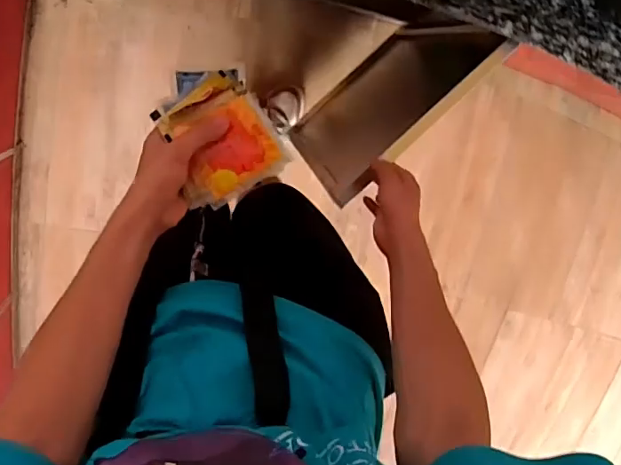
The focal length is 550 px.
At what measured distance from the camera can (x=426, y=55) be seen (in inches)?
44.98

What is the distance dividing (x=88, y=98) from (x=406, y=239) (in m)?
0.91

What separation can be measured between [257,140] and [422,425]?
0.971 ft

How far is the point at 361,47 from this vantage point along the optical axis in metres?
1.23

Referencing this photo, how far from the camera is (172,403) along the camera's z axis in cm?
41.1

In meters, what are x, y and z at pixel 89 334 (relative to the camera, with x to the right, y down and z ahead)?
(-0.169, 0.077, 0.390)

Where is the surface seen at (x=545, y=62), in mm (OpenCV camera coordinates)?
(619, -451, 1267)

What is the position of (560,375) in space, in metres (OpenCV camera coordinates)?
(0.829, 0.409, 1.589)

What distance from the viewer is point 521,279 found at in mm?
1485

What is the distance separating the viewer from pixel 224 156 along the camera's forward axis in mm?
513

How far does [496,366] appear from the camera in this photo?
1557 mm

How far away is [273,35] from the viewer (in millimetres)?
1218

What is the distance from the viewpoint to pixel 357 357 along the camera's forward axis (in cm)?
52.8

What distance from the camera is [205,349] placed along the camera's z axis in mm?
452

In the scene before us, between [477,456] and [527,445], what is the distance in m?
1.54
